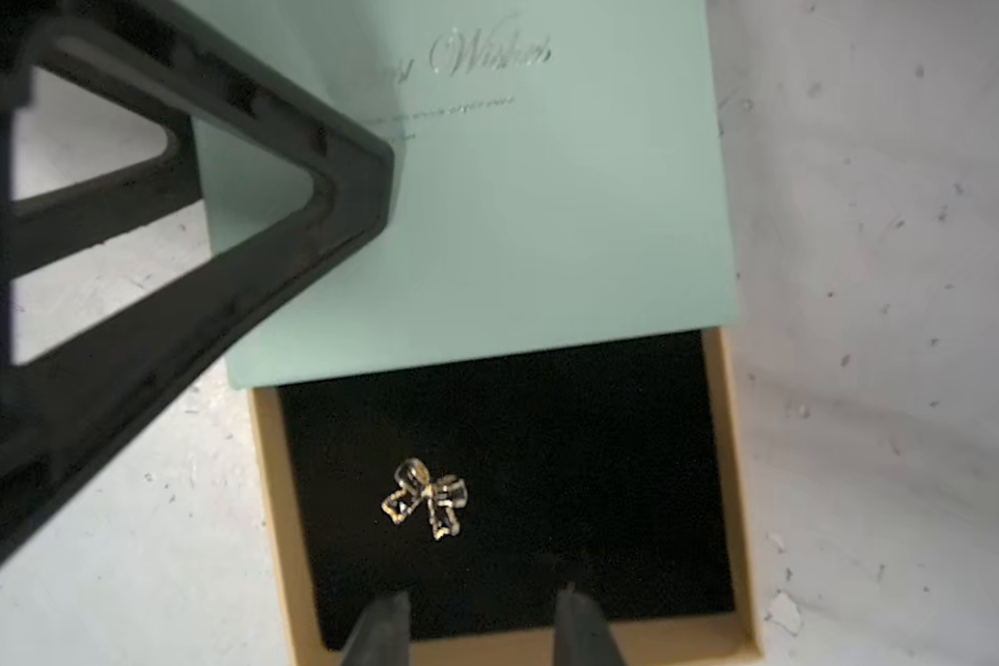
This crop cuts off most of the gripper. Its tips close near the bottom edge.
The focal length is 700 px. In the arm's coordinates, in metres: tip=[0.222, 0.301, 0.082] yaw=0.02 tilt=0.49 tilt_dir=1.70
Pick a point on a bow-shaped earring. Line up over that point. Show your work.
Bow-shaped earring: at (442, 492)
Where the gripper would land: (507, 492)
Error right in the picture: about -0.014 m
Error up in the picture: about 0.000 m
Picture right, in the arm's axes = (cos(yaw), sin(yaw)) = (cos(0.02), sin(0.02)) = (1.000, 0.020)
Picture up, in the arm's axes = (-sin(yaw), cos(yaw)) = (-0.020, 1.000)
Move = error right * picture right + error up * picture up = -0.014 * (1.000, 0.020) + 0.000 * (-0.020, 1.000) = (-0.014, 0.000) m
Target = tip + move = (0.222, 0.301) + (-0.014, 0.000) = (0.208, 0.301) m
Length of the move = sqrt((-0.014)^2 + 0.000^2) = 0.014 m
Already lined up (within 0.02 m)? 0.014 < 0.02, so yes
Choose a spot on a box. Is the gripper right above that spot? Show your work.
Box: at (587, 440)
Where the gripper would land: (507, 492)
Error right in the picture: about 0.018 m
Error up in the picture: about 0.012 m
Picture right, in the arm's axes = (cos(yaw), sin(yaw)) = (cos(0.02), sin(0.02)) = (1.000, 0.020)
Picture up, in the arm's axes = (-sin(yaw), cos(yaw)) = (-0.020, 1.000)
Move = error right * picture right + error up * picture up = 0.018 * (1.000, 0.020) + 0.012 * (-0.020, 1.000) = (0.018, 0.012) m
Target = tip + move = (0.222, 0.301) + (0.018, 0.012) = (0.240, 0.313) m
Length of the move = sqrt(0.018^2 + 0.012^2) = 0.022 m
Lined up (within 0.02 m)? 0.022 >= 0.02, so no
